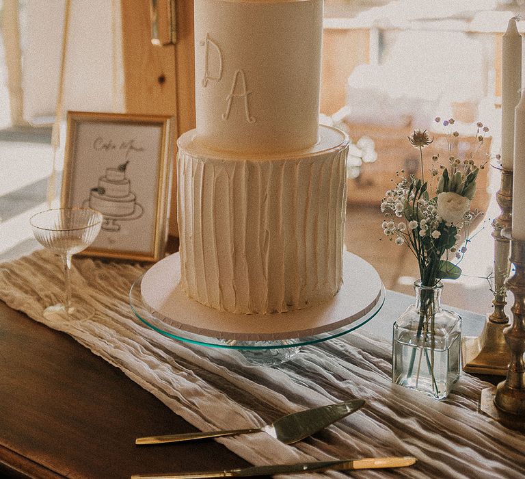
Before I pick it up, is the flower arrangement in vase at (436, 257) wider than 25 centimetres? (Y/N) N.
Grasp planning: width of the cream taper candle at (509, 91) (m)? 0.023 metres wide.
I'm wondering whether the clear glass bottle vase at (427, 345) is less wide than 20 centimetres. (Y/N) Y.
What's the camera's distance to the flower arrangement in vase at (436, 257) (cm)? Approximately 136.2 centimetres.
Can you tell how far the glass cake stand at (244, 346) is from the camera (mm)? Its depth is about 1361 millimetres.
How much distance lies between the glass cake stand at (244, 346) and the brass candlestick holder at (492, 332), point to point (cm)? I get 36.1 centimetres.
